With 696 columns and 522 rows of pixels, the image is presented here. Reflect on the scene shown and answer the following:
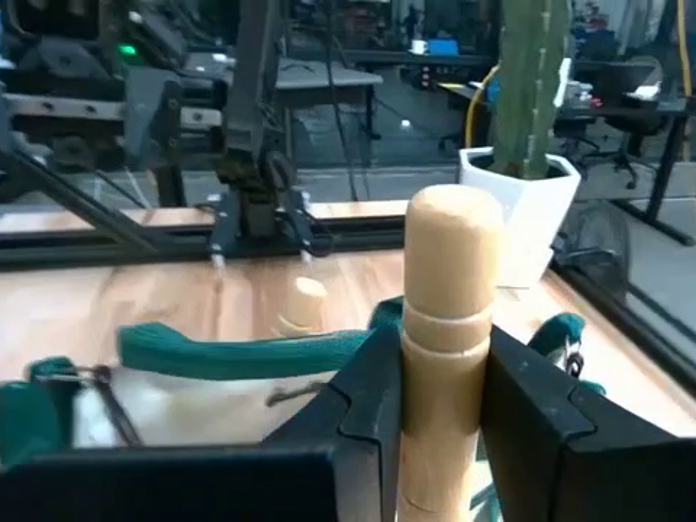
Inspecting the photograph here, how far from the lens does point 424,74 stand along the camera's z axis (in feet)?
11.357

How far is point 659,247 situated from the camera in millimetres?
2597

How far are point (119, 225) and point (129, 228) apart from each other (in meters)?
0.012

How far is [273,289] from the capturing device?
1.784 feet

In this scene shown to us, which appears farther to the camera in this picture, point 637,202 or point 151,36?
point 637,202

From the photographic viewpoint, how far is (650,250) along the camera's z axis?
2561 mm

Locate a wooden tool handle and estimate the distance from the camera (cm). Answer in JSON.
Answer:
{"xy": [450, 303], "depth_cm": 8.0}

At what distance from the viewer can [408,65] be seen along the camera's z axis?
11.239ft

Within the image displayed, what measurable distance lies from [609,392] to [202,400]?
0.345m

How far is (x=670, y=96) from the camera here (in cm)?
244.8

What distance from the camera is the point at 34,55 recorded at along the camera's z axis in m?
0.278

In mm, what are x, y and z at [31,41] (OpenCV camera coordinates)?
(-176, -123, 280)

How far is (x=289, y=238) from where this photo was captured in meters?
0.617

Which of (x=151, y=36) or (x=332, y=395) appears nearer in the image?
(x=332, y=395)

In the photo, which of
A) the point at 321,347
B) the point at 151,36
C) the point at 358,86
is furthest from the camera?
the point at 358,86

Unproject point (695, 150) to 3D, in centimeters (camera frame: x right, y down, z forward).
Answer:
(319.3, -102.4, 395.8)

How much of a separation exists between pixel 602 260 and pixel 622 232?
131.9 centimetres

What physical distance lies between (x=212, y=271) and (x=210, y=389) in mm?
380
